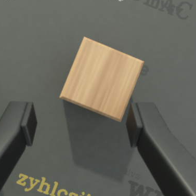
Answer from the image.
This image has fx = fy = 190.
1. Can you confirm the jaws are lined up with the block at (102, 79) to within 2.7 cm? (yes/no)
yes
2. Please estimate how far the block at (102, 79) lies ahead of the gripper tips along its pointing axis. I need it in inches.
0.9 in
